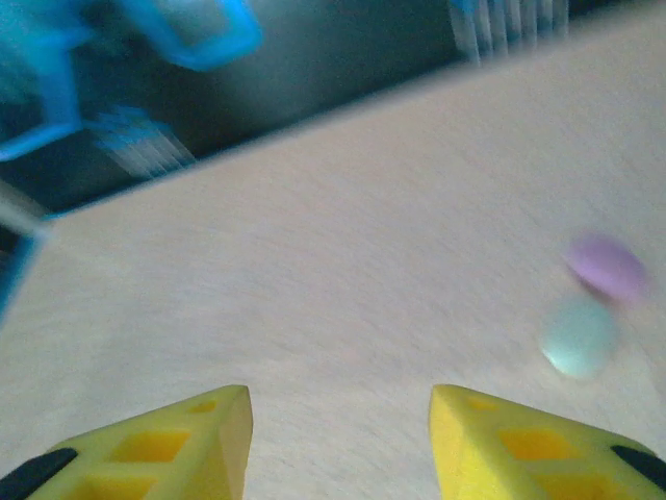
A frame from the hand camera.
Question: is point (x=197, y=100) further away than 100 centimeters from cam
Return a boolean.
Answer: false

